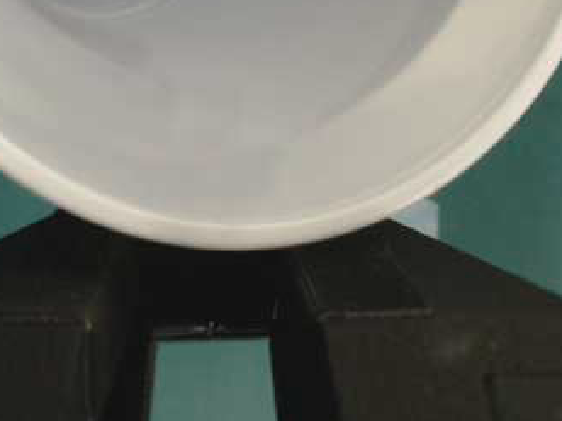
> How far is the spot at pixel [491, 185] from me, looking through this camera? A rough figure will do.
24 cm.
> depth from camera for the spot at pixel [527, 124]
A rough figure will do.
Estimated at 23 cm.
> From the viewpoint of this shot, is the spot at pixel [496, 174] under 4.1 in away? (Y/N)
N
